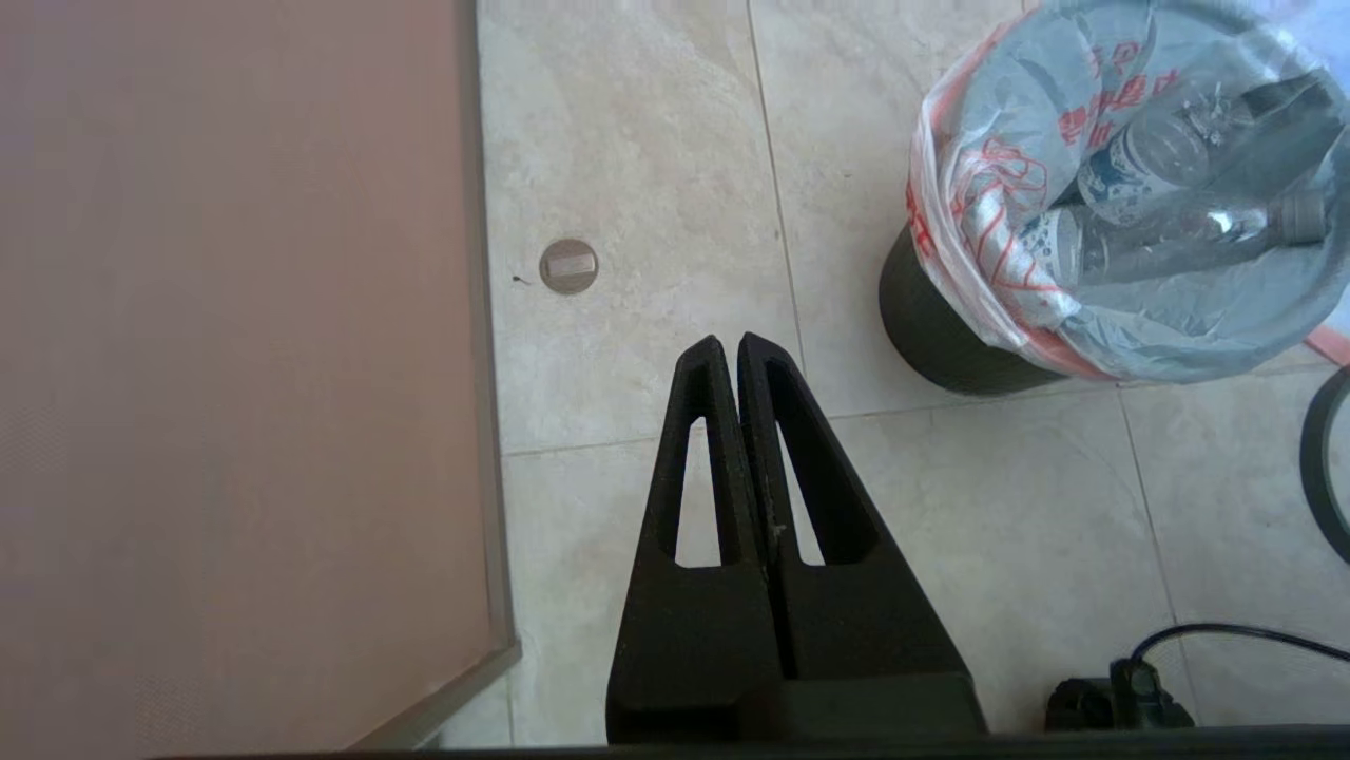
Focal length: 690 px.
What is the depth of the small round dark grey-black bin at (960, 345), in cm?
61.5
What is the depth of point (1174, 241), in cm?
45.6
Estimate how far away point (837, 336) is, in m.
0.69
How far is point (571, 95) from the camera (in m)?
0.75
